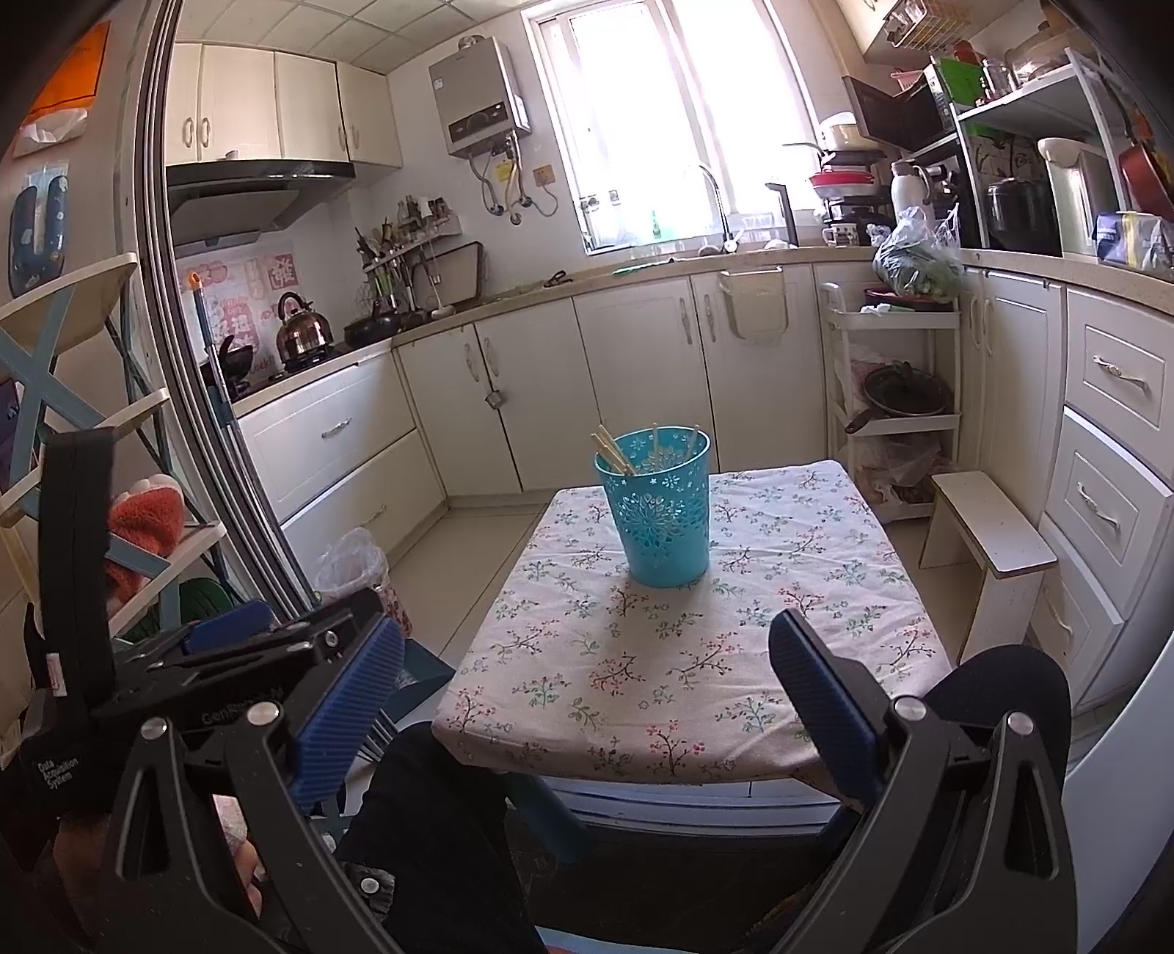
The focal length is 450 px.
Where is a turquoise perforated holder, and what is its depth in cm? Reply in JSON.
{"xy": [654, 504], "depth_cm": 46.5}
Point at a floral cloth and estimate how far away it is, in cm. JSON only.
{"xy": [683, 660], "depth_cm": 41.4}
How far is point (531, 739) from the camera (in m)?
0.365
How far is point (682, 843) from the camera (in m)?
0.563
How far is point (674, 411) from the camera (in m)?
1.388
